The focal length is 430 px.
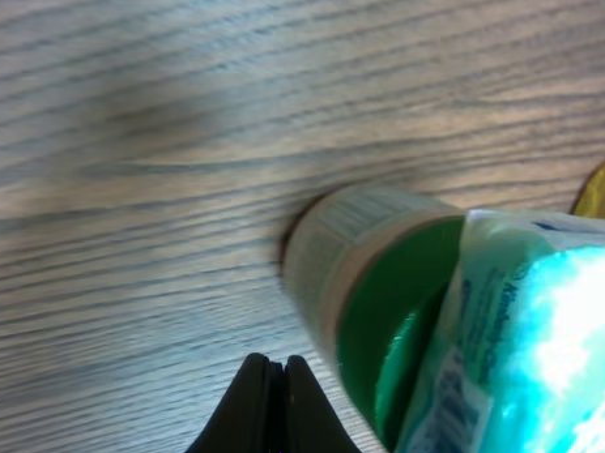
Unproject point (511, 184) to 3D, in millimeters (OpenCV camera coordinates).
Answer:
(92, -18, 193)

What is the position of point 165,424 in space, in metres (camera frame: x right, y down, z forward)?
(-0.058, 0.084, 0.175)

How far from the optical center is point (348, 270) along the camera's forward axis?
0.373 feet

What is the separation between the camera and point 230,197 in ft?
0.517

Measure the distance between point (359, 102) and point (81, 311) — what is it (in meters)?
0.131

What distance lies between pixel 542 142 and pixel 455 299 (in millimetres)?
144

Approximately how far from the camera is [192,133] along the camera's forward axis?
0.147 meters

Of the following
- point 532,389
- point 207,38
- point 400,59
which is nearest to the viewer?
point 532,389

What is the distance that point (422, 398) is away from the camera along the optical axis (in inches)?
3.44

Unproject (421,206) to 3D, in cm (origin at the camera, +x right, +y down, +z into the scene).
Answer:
(3.3, -0.6, 12.3)

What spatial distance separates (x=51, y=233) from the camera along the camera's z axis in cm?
14.2

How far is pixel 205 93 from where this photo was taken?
5.71 inches

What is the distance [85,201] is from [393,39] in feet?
0.415

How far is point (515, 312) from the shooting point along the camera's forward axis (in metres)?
0.065

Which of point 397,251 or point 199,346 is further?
point 199,346

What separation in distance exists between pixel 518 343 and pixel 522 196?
0.149m

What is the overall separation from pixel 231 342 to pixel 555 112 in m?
0.170

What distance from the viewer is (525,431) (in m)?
0.069

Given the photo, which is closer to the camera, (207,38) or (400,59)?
(207,38)

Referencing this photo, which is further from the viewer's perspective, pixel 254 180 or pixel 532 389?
pixel 254 180

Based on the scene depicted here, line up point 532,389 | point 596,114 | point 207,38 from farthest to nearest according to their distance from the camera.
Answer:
point 596,114
point 207,38
point 532,389

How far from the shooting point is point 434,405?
0.083 metres

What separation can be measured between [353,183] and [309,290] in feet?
0.181
